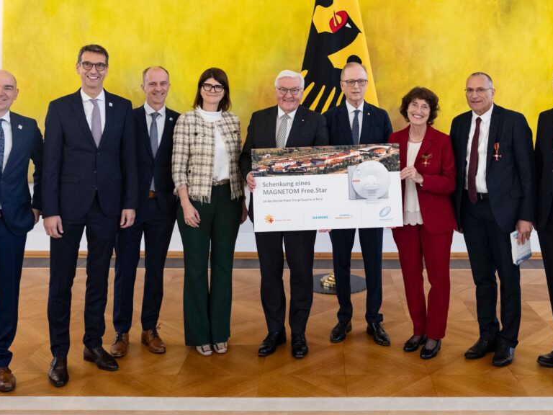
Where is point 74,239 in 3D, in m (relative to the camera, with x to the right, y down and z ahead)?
(-1.11, 0.18, 2.90)

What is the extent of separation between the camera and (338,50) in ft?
16.6

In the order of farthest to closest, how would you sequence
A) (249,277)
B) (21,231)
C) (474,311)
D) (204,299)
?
1. (249,277)
2. (474,311)
3. (204,299)
4. (21,231)

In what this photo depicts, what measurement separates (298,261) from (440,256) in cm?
83

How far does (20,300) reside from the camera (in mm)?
4419

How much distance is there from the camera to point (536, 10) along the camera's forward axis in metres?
5.99

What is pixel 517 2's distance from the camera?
19.7 feet

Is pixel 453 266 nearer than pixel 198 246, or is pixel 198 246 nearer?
pixel 198 246

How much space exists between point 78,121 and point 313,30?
3058 mm

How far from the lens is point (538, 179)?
3.03m

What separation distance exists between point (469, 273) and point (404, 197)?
2612mm

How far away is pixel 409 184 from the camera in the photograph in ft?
10.4

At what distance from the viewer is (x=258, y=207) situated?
301cm

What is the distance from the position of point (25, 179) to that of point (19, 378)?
1101 mm

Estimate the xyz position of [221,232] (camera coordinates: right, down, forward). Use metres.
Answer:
(-0.33, 0.15, 3.20)

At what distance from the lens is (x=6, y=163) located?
2.64 metres

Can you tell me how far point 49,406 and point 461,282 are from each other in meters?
3.79

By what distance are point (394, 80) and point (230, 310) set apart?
3.81 meters

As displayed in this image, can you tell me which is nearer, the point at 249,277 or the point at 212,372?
the point at 212,372

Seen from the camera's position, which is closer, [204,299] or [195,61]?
[204,299]

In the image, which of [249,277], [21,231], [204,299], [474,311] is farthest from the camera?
[249,277]

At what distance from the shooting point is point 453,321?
3868mm

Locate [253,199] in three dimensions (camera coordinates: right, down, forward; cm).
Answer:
(-13, -4, 301)
